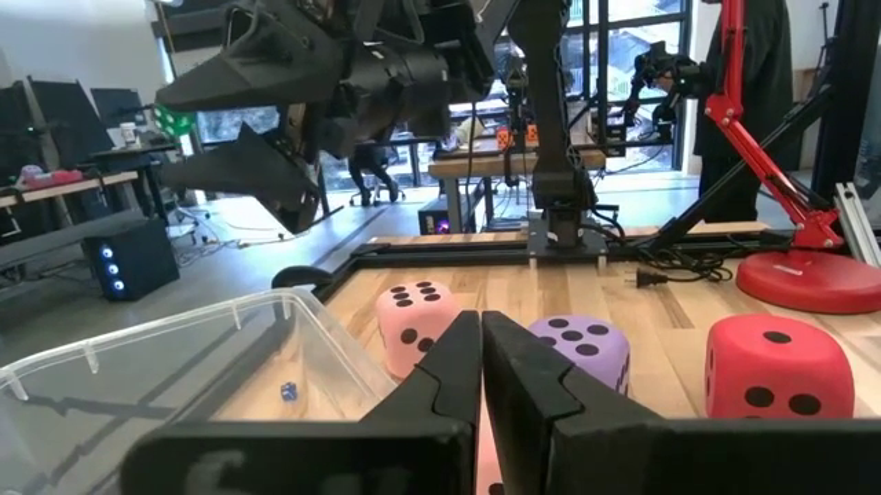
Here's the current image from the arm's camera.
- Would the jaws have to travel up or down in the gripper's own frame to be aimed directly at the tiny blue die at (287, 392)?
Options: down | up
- down
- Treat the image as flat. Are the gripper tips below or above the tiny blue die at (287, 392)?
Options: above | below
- above
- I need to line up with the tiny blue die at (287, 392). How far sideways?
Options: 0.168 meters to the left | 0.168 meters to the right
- 0.168 meters to the left
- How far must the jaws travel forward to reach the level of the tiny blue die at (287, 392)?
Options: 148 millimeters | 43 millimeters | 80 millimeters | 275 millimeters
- 275 millimeters
